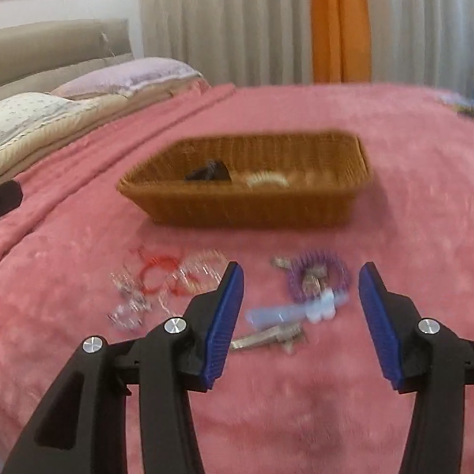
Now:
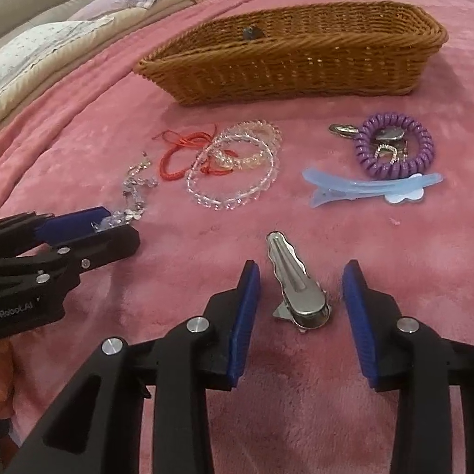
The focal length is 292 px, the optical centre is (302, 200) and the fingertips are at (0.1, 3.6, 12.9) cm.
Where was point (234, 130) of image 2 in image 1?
[196, 258]
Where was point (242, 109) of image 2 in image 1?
[203, 234]
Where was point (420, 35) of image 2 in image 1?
[348, 185]
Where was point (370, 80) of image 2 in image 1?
[307, 217]
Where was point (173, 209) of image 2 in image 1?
[150, 319]
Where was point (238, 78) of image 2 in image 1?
[201, 210]
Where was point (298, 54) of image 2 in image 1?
[248, 199]
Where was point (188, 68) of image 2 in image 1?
[162, 197]
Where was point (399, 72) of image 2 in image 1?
[331, 211]
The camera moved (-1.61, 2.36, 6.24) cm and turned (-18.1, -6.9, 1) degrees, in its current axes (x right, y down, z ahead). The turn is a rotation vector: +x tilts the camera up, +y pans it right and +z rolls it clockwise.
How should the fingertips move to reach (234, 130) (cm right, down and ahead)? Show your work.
Match in image 1: (196, 258)
Lens distortion: too large to triangulate
Depth by eye ≈ 22.0 cm
Right of the camera ≈ -5.3 cm
Down from the camera ≈ -5.5 cm
Offset = (right, down, depth) - fingertips = (-5.3, -5.5, 22.0) - (0.1, 3.6, 12.9) = (-5.4, -9.1, 9.1) cm
If I closed now, would that point be between the fingertips? no
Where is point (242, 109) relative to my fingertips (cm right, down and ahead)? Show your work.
Match in image 1: (203, 234)
Lens distortion: too large to triangulate
Depth by eye ≈ 24.5 cm
Right of the camera ≈ -5.3 cm
Down from the camera ≈ -8.1 cm
Offset = (right, down, depth) - fingertips = (-5.3, -8.1, 24.5) - (0.1, 3.6, 12.9) = (-5.4, -11.7, 11.6) cm
If I closed now, would that point be between the fingertips? no
